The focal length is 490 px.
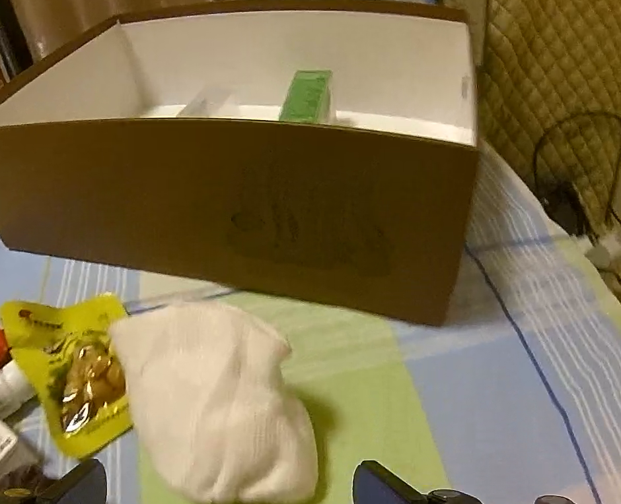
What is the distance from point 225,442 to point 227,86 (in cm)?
39.3

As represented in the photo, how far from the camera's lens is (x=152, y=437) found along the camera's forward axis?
0.626 feet

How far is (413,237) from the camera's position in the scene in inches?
9.47

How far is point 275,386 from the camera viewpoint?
0.19 metres

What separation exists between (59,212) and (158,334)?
162mm

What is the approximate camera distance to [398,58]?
1.357 ft

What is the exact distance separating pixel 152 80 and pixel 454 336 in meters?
0.41

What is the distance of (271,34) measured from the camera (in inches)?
16.97

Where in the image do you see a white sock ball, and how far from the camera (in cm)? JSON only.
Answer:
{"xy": [225, 402], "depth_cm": 18.3}

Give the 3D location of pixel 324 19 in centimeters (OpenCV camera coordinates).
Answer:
(1.9, -20.9, 40.9)

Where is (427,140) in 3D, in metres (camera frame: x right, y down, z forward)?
(0.050, -0.048, 0.203)

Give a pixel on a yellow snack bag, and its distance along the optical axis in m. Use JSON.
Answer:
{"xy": [80, 379], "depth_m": 0.242}

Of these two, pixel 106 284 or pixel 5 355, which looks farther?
pixel 106 284

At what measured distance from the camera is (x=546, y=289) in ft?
0.99

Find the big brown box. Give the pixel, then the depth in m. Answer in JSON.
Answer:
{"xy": [232, 204], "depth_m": 0.259}

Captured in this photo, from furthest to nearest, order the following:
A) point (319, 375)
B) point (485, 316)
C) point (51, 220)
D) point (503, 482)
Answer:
point (51, 220) → point (485, 316) → point (319, 375) → point (503, 482)

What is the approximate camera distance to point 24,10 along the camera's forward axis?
120.6 centimetres

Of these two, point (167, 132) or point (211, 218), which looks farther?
point (211, 218)

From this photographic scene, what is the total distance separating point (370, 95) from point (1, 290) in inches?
14.16

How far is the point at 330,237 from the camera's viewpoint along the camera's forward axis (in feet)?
0.84
